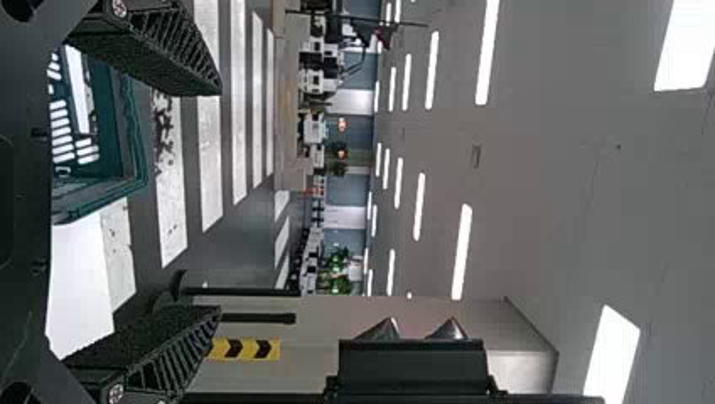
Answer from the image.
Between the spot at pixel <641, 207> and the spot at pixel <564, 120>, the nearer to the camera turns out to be the spot at pixel <641, 207>.
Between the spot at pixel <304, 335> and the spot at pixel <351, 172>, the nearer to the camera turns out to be the spot at pixel <304, 335>.
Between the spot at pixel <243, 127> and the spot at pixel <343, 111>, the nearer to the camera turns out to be the spot at pixel <243, 127>.
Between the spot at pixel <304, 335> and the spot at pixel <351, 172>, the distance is 10.73 m.
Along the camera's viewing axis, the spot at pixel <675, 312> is 1.66 m out.
